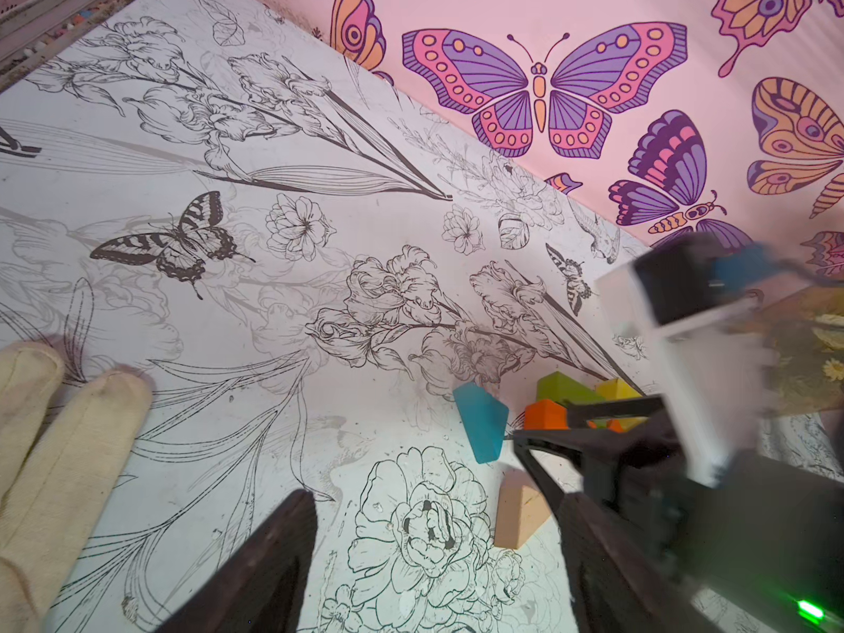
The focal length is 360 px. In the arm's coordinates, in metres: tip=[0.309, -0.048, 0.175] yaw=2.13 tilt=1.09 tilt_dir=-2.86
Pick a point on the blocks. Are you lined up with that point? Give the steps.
Blocks: at (547, 414)
Spot straight below the gripper: (318, 530)
Error right in the image ≈ 0.172 m
Error up in the image ≈ 0.081 m
Image right, in the arm's axes = (cos(yaw), sin(yaw)) = (cos(2.13), sin(2.13)) = (-0.531, 0.848)
Image up, in the arm's axes = (-sin(yaw), cos(yaw)) = (-0.848, -0.531)
Move = error right * image right + error up * image up = 0.172 * (-0.531, 0.848) + 0.081 * (-0.848, -0.531) = (-0.160, 0.103) m
New position = tip + move = (0.309, -0.048) + (-0.160, 0.103) = (0.149, 0.055) m
Distance to move = sqrt((-0.160)^2 + 0.103^2) = 0.190 m
Lined up (within 0.02 m)? 0.190 >= 0.02, so no
